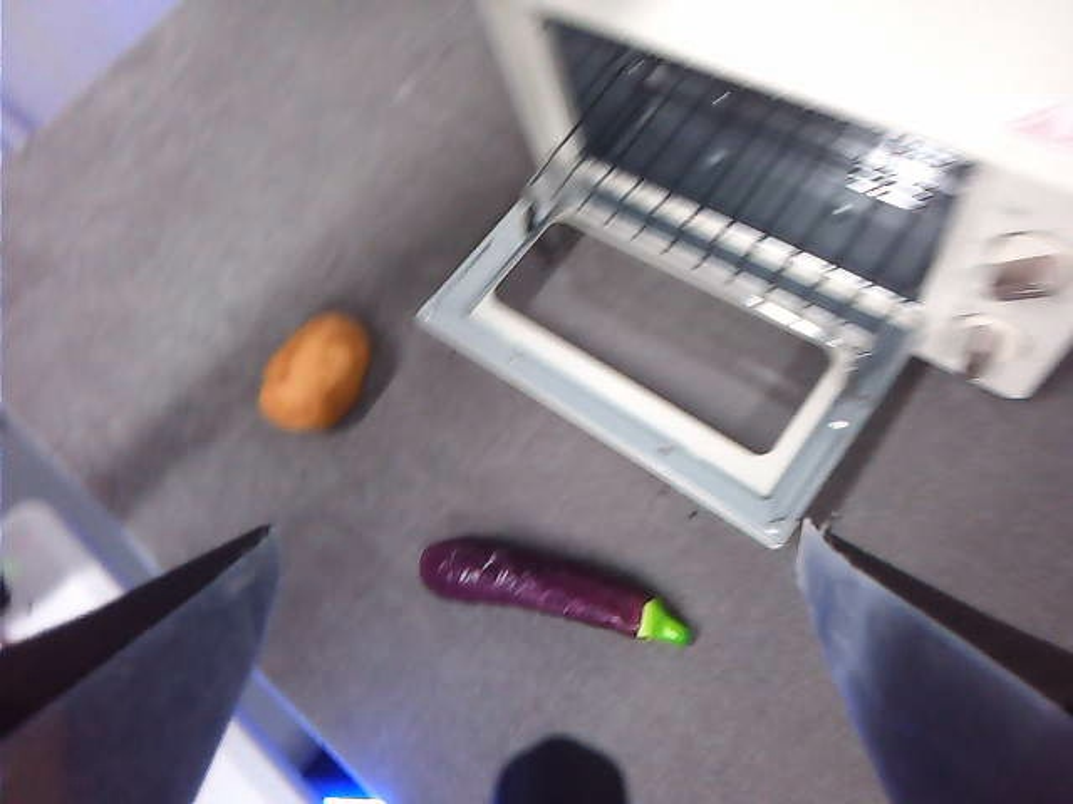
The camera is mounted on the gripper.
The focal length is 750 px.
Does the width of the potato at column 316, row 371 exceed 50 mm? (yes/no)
Yes
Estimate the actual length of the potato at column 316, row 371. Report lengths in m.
Roughly 0.098 m
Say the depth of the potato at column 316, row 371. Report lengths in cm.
Roughly 53.6 cm
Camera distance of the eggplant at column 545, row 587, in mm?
Roughly 447 mm
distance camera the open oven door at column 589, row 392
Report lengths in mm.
Roughly 488 mm
